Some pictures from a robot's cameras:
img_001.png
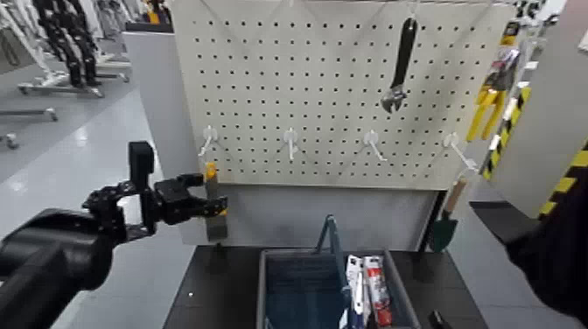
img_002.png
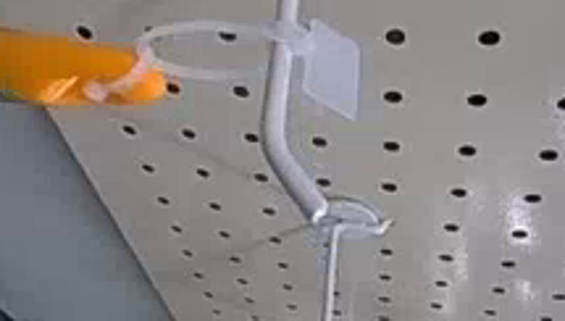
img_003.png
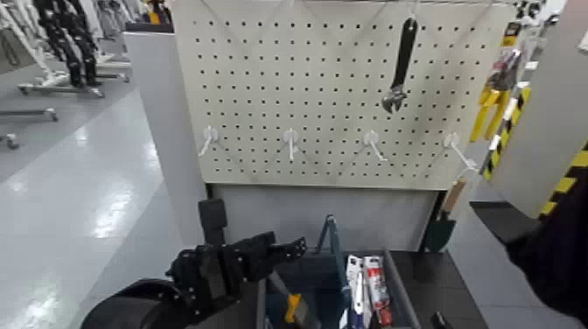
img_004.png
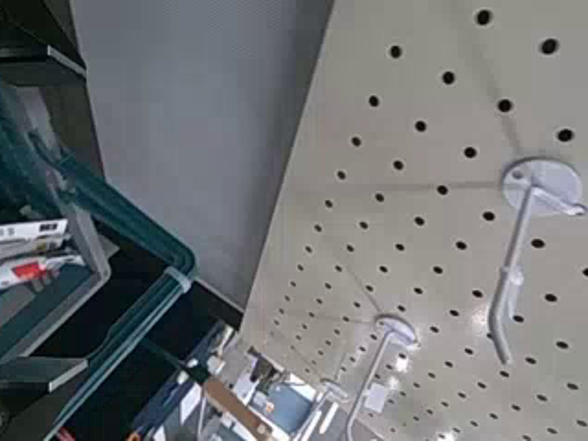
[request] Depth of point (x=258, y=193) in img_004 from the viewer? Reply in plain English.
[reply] From the lens, point (x=258, y=193) in img_004 is about 0.367m away.
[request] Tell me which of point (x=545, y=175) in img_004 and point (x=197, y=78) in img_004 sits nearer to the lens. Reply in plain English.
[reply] Point (x=545, y=175) in img_004 and point (x=197, y=78) in img_004 differ in depth, and the closer of them is point (x=545, y=175) in img_004.
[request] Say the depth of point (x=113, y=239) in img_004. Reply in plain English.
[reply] The depth of point (x=113, y=239) in img_004 is 0.567m.
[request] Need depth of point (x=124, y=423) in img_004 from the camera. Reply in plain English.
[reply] The depth of point (x=124, y=423) in img_004 is 1.330m.
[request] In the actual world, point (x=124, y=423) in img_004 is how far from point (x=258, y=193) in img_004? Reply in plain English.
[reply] The distance from point (x=124, y=423) in img_004 to point (x=258, y=193) in img_004 is 1.326m.
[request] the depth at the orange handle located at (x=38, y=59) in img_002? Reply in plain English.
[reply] The camera is separated from the orange handle located at (x=38, y=59) in img_002 by 0.116m.
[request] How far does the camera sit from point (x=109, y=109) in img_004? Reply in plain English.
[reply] The estimated depth of point (x=109, y=109) in img_004 from the camera is 0.418m.
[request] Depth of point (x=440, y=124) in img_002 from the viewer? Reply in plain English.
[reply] The depth at point (x=440, y=124) in img_002 is 0.220m.
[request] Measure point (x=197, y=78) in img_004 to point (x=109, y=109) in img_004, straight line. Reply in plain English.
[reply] Point (x=109, y=109) in img_004 lies at a distance from point (x=197, y=78) in img_004 of about 0.154m.
